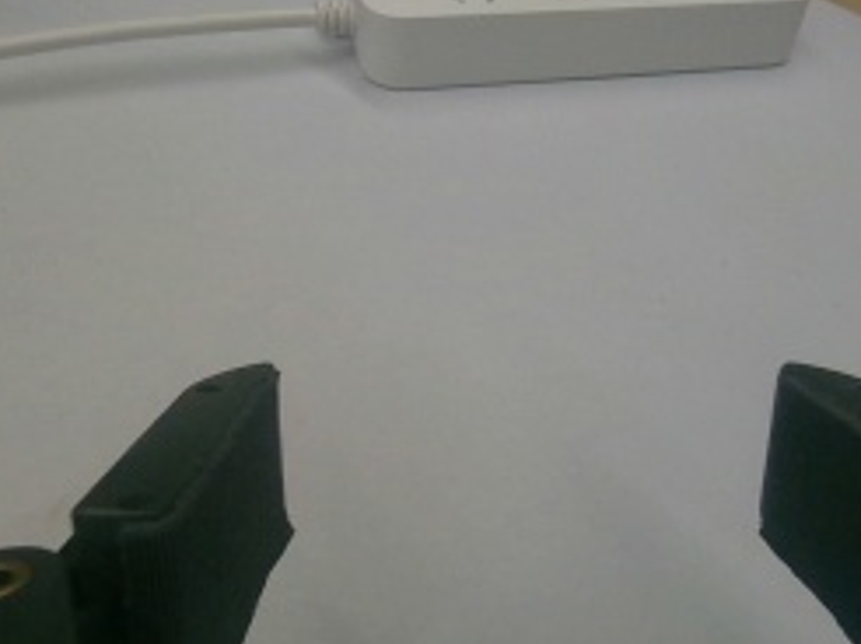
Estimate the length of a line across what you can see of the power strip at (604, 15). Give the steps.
True size ≈ 19.8 cm
Edge pixels: (351, 15), (803, 15)
Size in pixels = 803 − 351 = 452 px
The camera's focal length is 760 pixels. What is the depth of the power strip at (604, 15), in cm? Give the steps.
Distance = focal length × true size ÷ size in pixels = 760 × 19.8 ÷ 452 = 33.3 cm
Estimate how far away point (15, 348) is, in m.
0.21
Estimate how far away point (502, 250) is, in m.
0.25
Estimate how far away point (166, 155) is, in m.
0.27
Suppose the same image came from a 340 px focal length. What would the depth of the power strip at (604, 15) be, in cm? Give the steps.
Distance = focal length × true size ÷ size in pixels = 340 × 19.8 ÷ 452 = 14.9 cm
